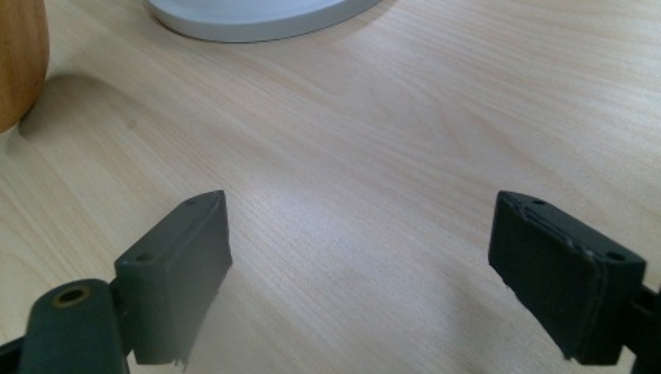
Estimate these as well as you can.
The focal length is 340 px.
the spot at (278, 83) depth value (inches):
7
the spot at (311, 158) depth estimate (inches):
6
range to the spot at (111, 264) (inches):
6
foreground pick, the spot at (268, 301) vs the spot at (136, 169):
spot at (268, 301)
